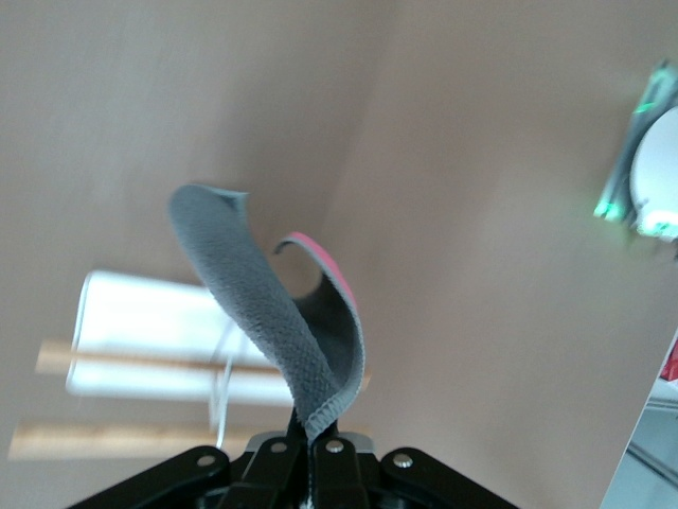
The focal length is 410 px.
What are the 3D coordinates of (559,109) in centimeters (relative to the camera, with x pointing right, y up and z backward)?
(24.7, 16.9, -46.2)

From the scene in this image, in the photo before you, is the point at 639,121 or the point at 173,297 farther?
the point at 639,121

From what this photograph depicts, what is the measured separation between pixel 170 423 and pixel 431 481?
37.4cm

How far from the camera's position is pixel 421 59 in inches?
15.57

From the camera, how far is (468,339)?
50.0 cm

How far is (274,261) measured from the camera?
1.298ft

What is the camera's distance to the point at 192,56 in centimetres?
33.2

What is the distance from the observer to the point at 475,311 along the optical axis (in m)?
0.492

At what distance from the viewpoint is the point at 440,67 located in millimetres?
403

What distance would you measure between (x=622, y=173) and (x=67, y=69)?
60.2 cm

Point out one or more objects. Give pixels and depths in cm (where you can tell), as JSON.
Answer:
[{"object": "towel", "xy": [266, 308], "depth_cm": 15.5}, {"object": "rack", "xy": [159, 360]}]

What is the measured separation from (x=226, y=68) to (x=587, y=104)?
405 millimetres

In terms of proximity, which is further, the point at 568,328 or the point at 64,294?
the point at 568,328

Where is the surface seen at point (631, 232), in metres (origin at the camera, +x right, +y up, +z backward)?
(0.391, 0.036, -0.549)

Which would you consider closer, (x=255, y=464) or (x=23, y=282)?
(x=255, y=464)

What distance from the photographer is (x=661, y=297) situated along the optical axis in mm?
602

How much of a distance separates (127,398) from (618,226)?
2.006ft

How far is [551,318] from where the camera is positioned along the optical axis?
0.537 meters
